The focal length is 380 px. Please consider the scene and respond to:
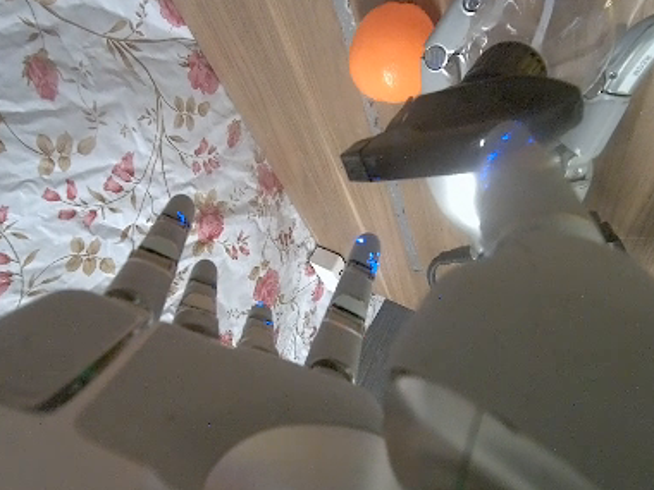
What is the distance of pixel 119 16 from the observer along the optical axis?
1.484ft

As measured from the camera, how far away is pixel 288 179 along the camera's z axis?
719 mm

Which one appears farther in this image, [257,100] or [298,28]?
[257,100]

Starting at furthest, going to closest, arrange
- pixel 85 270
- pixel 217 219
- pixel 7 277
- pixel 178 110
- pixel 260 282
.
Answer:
pixel 260 282 → pixel 217 219 → pixel 178 110 → pixel 85 270 → pixel 7 277

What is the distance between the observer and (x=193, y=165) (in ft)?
1.85

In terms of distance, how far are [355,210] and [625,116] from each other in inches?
15.86

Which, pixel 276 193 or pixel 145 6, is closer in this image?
pixel 145 6

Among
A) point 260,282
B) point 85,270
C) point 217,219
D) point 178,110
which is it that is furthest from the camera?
point 260,282

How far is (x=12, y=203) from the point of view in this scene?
39.6 centimetres

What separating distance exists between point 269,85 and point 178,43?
135 mm

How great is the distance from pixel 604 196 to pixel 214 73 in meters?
0.51

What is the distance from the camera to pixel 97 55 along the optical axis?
1.440 feet

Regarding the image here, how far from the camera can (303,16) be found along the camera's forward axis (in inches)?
16.03

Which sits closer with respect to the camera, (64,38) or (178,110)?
(64,38)

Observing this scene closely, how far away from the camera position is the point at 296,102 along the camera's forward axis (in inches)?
20.71

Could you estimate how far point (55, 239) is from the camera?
439 mm

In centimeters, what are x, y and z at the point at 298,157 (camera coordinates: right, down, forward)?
(-5.0, -13.3, 63.7)

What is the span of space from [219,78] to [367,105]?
24.8 centimetres

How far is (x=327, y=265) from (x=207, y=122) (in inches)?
16.53

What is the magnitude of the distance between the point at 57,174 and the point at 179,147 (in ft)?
0.53

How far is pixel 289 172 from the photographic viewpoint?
0.69 metres

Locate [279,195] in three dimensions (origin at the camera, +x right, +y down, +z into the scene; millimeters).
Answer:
(-95, -88, 741)

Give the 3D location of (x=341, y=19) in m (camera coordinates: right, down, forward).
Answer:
(0.012, -0.204, 0.387)
